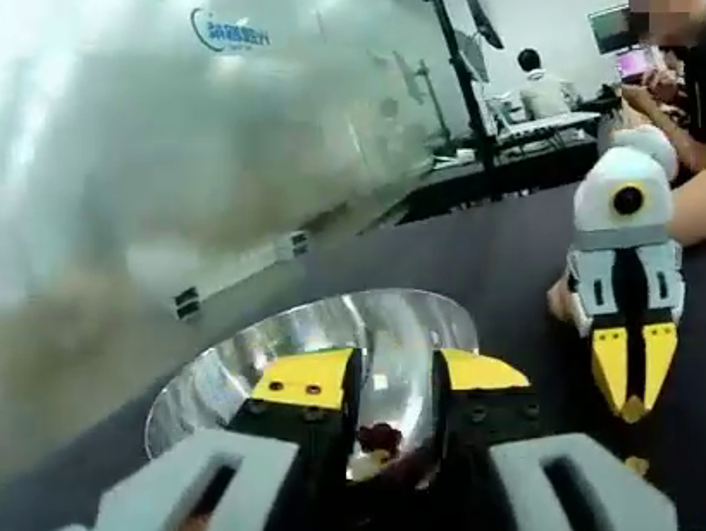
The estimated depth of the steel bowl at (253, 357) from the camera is 26.8 cm.
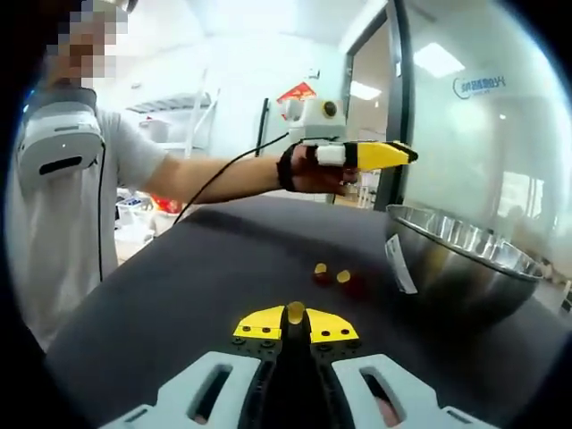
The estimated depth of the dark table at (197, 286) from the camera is 14.8 cm.
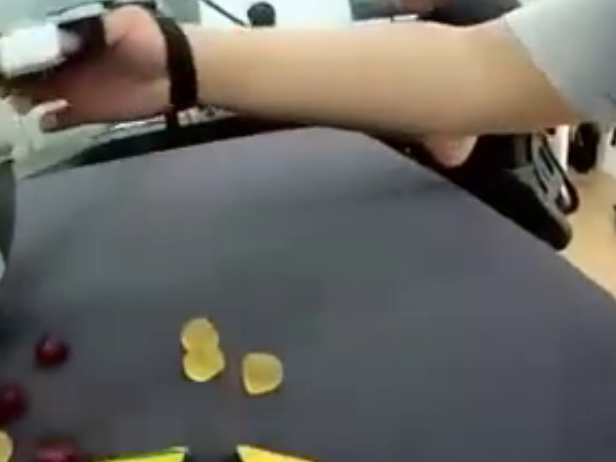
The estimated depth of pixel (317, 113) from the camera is 32.7 cm.
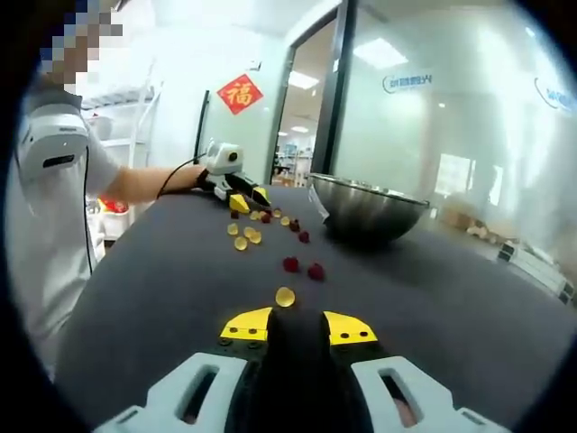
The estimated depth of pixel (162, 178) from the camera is 37.6 cm.
